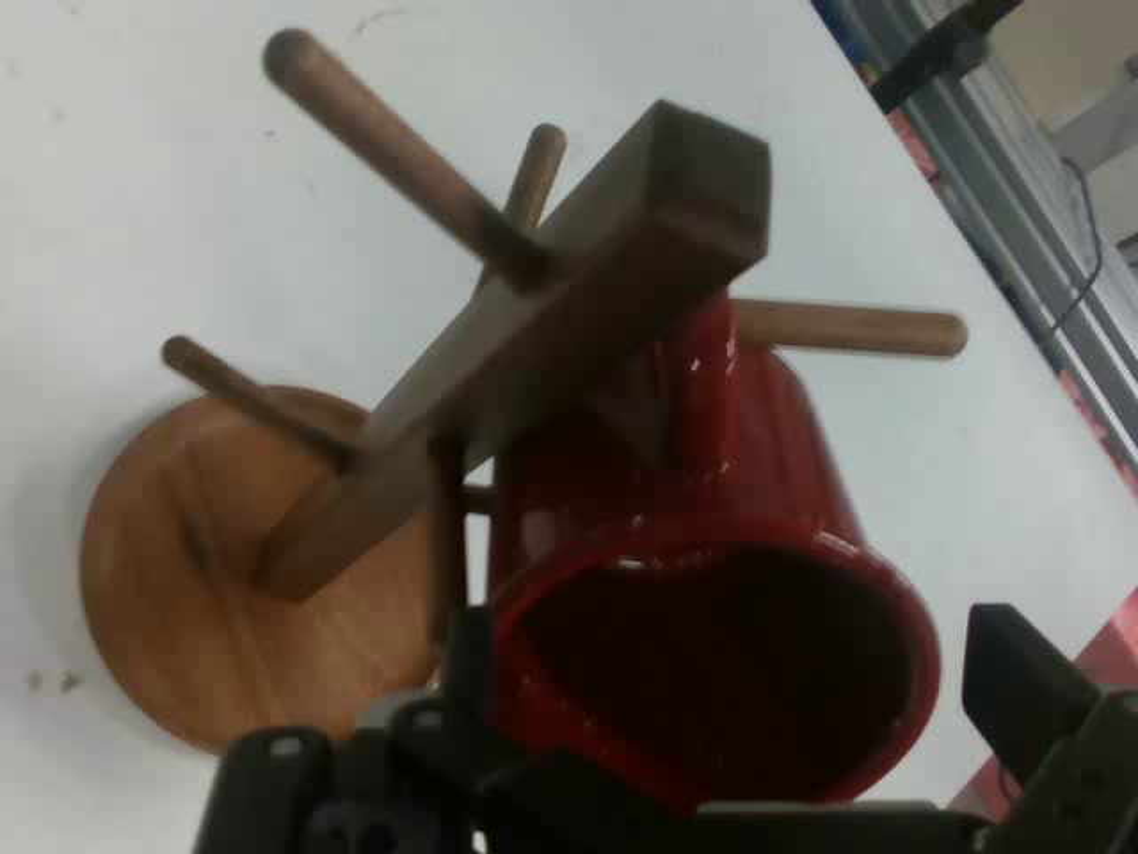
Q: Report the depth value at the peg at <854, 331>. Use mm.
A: Around 208mm
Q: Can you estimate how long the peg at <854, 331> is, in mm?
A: Around 43mm
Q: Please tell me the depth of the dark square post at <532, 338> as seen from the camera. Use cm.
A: Around 21cm
